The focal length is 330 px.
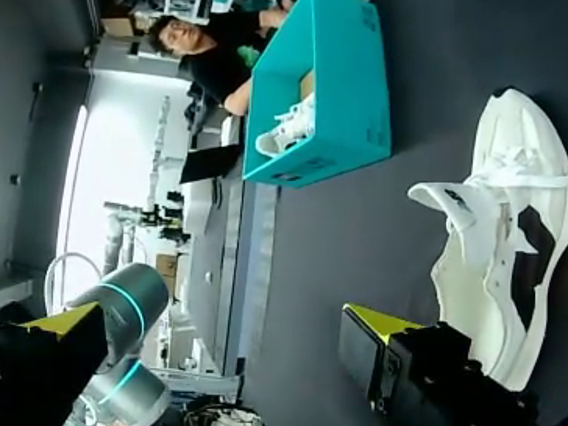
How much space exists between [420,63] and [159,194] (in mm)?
4176

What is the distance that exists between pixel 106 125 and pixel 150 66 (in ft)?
3.845

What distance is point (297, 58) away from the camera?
0.706 m

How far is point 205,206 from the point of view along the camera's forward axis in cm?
203.1

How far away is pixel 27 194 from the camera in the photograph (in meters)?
3.777

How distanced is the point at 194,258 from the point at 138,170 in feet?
8.586

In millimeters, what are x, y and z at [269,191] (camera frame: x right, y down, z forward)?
(-45, -67, 1006)

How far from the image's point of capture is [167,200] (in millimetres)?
4078

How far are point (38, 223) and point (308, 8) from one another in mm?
4956

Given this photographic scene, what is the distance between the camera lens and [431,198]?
0.702 feet

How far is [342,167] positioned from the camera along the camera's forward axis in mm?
578

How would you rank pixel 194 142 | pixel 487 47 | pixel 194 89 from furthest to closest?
pixel 194 142
pixel 194 89
pixel 487 47

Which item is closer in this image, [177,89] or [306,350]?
[306,350]

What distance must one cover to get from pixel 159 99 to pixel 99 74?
1.128 meters

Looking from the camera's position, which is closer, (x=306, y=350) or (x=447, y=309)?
(x=447, y=309)

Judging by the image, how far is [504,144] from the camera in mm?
241

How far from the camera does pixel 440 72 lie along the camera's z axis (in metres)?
0.384

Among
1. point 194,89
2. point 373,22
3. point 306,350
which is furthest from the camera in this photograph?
point 194,89

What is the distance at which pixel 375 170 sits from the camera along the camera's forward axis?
0.526m

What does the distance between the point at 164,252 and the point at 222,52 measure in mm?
3383

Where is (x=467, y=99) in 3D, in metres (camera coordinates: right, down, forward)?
(0.233, -0.132, 0.343)

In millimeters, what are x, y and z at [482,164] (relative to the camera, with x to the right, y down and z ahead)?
(183, -39, 257)

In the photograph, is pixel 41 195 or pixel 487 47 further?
pixel 41 195
